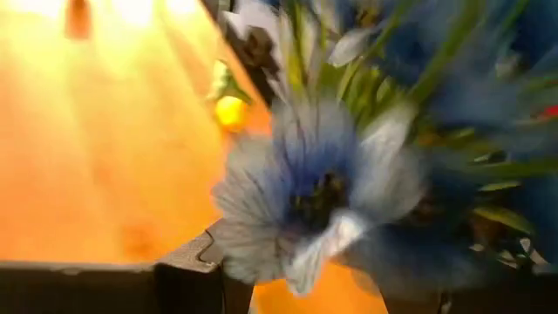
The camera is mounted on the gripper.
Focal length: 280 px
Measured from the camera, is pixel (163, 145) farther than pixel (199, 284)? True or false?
true
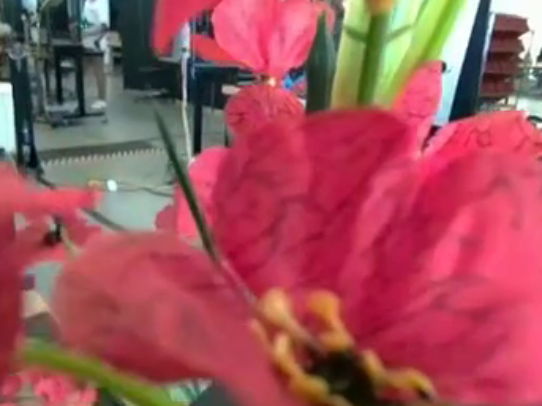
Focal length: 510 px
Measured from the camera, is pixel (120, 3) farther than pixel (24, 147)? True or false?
true
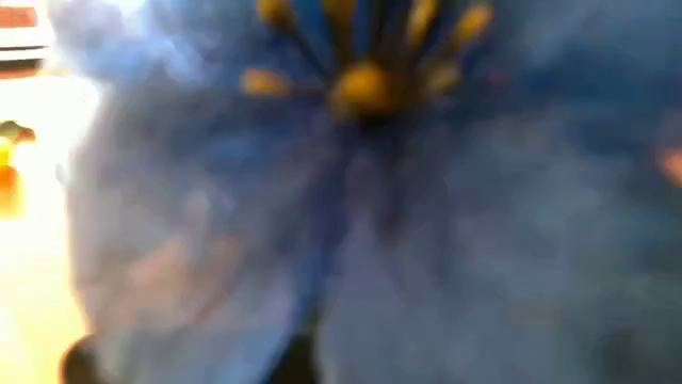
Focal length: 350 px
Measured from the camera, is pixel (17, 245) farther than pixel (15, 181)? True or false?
false
